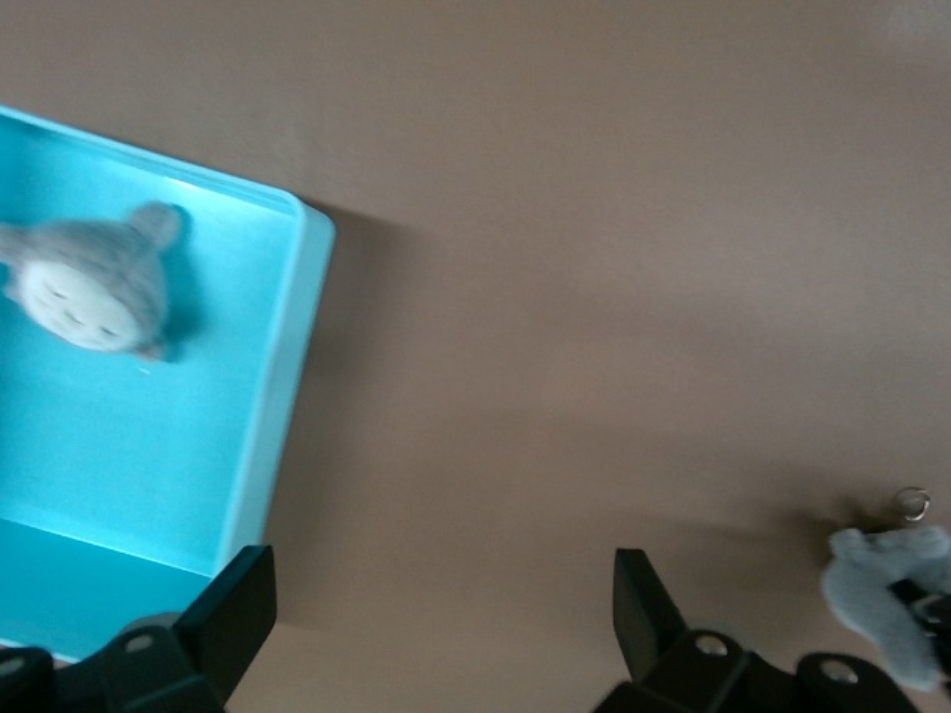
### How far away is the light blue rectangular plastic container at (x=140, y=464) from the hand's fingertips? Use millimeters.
379

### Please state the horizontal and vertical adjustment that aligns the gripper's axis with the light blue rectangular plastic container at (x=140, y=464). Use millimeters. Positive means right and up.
[-255, -41]

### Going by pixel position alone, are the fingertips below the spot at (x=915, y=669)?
no

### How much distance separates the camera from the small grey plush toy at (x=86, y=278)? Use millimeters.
343

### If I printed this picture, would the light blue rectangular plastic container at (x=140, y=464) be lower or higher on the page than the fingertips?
higher

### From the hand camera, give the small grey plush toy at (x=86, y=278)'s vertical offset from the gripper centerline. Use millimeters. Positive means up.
97

